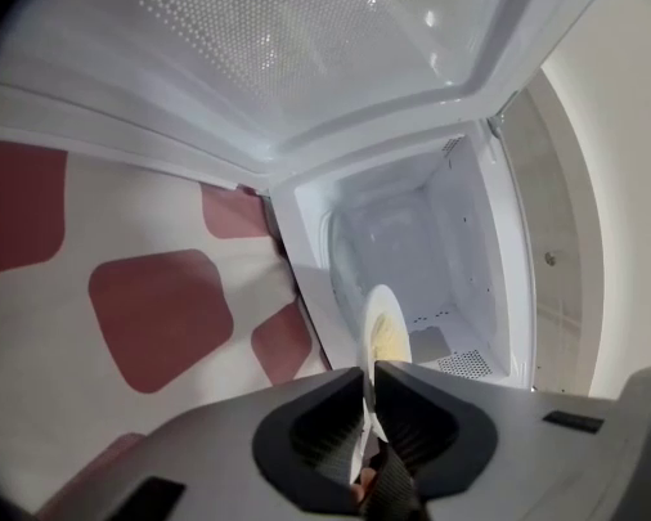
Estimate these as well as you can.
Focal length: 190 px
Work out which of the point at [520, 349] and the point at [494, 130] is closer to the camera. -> point at [494, 130]
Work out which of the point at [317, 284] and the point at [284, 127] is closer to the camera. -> point at [284, 127]
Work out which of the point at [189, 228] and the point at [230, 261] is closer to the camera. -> point at [189, 228]
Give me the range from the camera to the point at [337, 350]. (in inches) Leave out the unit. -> 8.3
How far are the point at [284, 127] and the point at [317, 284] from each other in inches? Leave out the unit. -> 5.6
